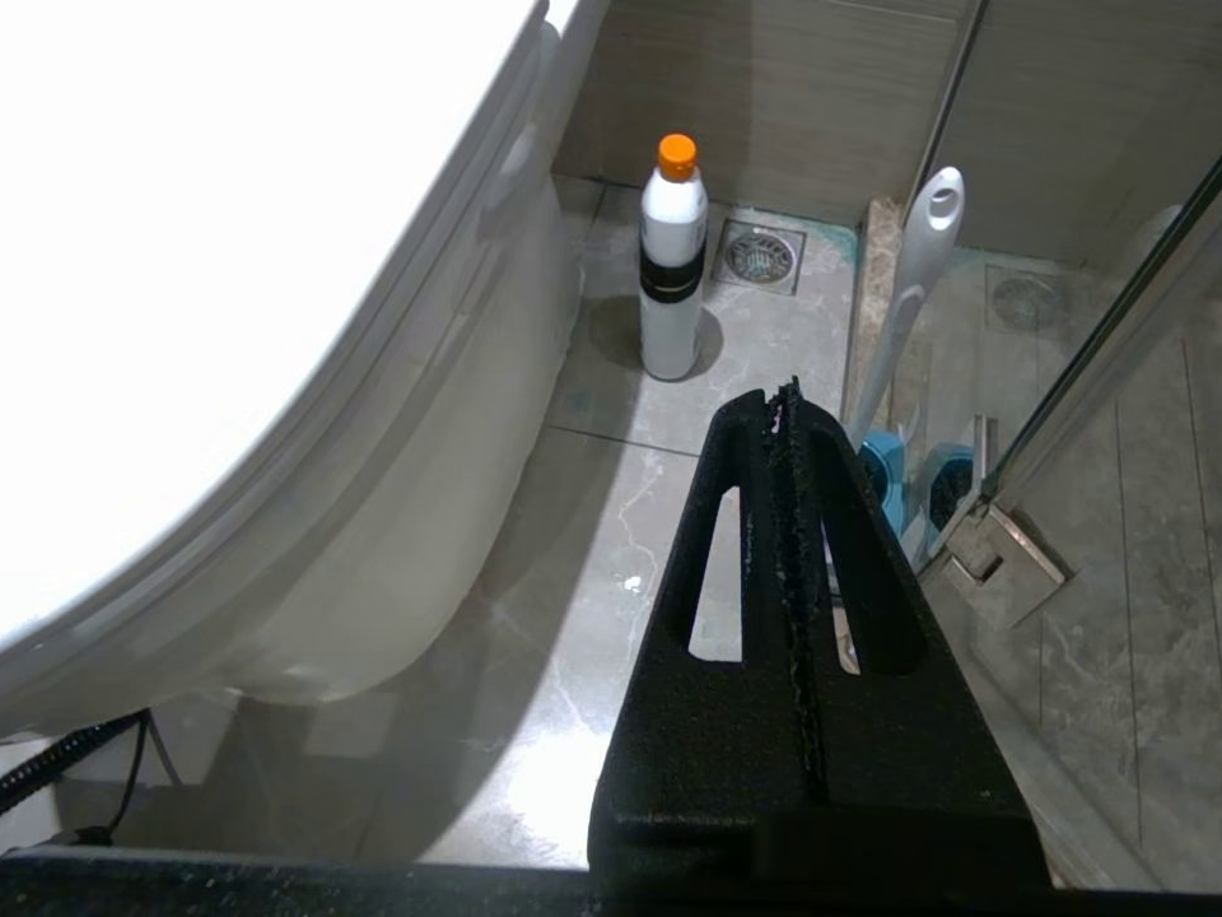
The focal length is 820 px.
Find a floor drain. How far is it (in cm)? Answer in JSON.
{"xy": [759, 255], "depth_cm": 94.9}
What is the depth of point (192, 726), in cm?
69.3
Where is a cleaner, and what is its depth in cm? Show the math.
Position in the image: (672, 260)
Endpoints: (639, 254), (705, 258)
Apparent size = √((705 − 639)² + (258 − 254)²) = 66 px
Physical size ≈ 5.9 cm
Distance from the camera = focal length × physical size ÷ apparent size = 820 × 5.9 ÷ 66 = 73.3 cm
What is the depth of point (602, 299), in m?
0.916
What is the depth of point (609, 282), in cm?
92.8
